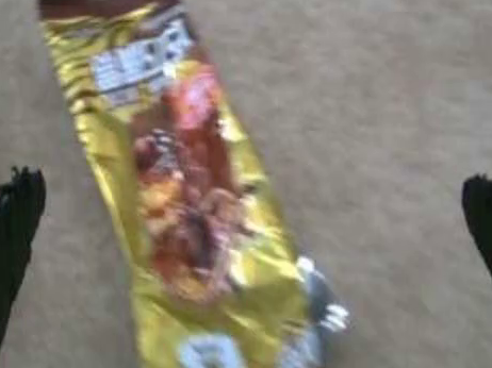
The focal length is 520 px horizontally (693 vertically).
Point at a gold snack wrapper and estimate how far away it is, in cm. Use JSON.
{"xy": [226, 335], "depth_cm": 17.1}
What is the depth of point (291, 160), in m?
0.23
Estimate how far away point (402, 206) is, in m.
0.22
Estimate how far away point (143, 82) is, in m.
0.24
